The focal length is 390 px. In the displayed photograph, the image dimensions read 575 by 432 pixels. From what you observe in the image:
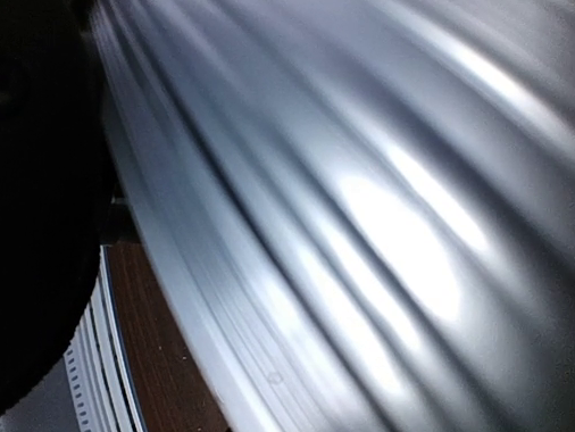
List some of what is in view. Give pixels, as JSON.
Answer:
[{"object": "raised lid", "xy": [406, 237]}]

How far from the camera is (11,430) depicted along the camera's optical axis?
1.617ft

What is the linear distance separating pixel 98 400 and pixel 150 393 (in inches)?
3.83

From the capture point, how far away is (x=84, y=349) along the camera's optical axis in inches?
15.59

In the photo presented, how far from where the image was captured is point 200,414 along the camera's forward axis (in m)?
0.29

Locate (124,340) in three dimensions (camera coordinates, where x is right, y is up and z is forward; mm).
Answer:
(-171, -127, 362)

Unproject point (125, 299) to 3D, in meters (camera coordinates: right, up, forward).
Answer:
(-0.170, -0.086, 0.373)

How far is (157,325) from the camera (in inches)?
13.41

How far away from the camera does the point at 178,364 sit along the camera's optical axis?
1.040 feet

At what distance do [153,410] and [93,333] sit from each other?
0.13 meters

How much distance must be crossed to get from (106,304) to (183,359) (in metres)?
0.14

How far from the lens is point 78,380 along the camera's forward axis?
39.2 centimetres

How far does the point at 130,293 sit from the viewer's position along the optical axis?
37.1cm

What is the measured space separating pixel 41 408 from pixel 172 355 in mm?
318

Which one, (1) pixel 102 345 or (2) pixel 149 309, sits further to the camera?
(1) pixel 102 345

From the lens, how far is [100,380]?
37.0 cm
